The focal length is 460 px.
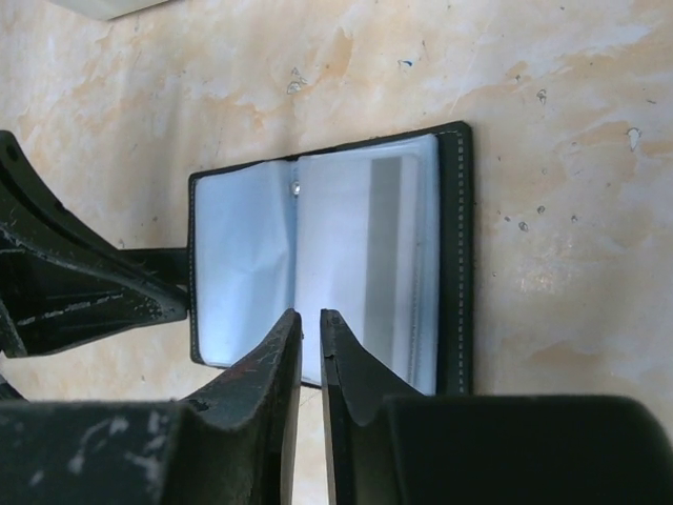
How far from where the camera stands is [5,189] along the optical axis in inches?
7.38

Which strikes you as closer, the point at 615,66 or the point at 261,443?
the point at 261,443

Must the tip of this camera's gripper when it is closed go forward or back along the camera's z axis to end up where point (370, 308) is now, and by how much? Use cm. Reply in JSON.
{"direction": "forward", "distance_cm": 2.6}

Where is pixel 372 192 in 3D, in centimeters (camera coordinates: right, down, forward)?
(1.4, -2.3, 17.4)

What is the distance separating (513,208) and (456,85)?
0.164 ft

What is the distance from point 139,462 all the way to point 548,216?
14.5 cm

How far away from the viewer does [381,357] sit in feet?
0.56

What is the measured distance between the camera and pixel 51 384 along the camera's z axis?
368mm

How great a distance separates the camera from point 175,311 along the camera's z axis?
0.794 ft

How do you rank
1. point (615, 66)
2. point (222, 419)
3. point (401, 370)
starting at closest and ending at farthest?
point (222, 419)
point (615, 66)
point (401, 370)

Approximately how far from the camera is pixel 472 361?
0.529 ft

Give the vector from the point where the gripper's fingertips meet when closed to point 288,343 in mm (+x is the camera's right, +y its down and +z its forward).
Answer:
(-4, 1, -36)

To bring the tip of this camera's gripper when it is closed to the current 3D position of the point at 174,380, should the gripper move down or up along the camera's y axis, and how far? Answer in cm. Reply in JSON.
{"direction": "down", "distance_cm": 5.4}

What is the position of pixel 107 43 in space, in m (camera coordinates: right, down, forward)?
(-0.162, -0.148, 0.315)

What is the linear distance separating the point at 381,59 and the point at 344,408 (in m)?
0.15

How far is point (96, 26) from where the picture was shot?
0.33 m

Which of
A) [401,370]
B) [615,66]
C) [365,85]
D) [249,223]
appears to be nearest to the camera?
[615,66]

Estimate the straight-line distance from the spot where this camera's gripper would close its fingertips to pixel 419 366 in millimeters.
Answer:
45

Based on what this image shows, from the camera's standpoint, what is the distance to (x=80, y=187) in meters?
0.34

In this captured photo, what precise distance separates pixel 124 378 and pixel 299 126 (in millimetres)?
209

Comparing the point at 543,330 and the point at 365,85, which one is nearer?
the point at 543,330

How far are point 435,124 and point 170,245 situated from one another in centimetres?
17.3

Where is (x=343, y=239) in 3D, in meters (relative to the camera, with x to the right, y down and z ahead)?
(0.003, -0.005, 0.181)

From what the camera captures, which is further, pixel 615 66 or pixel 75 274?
pixel 75 274

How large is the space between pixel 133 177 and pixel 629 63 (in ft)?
0.89

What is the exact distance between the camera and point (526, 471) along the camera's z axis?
1.22 inches

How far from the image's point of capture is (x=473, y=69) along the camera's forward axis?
6.38 inches
